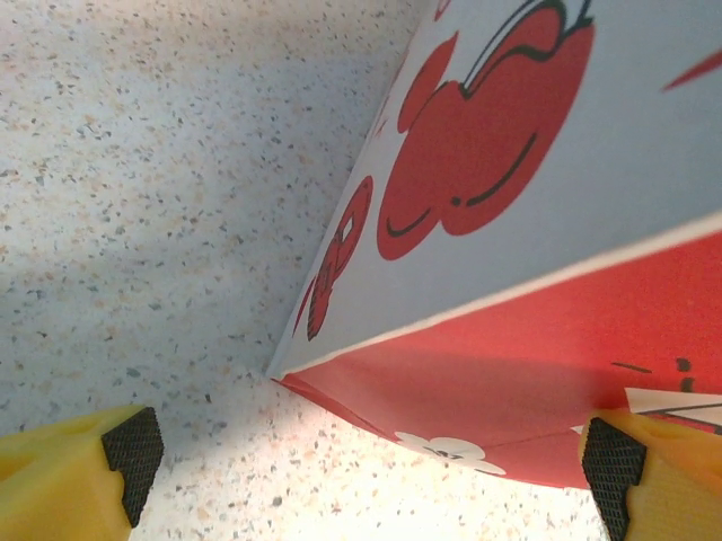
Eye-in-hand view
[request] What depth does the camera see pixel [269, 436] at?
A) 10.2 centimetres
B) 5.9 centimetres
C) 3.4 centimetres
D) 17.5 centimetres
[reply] D
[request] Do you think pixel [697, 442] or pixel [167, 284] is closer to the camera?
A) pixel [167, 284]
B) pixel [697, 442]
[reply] B
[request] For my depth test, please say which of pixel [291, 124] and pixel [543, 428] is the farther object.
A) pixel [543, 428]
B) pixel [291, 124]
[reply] B
